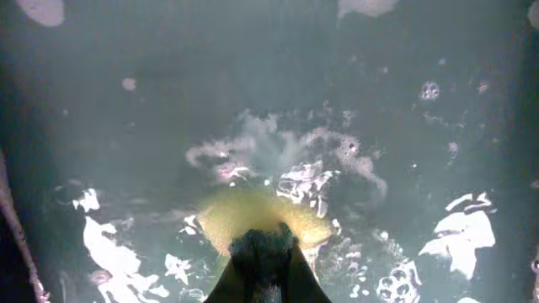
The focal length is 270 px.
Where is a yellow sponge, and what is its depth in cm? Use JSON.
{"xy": [252, 214], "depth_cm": 9.1}
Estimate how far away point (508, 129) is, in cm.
8.5
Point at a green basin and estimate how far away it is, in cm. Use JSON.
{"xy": [126, 50], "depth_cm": 8.0}
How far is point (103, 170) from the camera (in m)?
0.088
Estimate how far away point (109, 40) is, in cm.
7.9
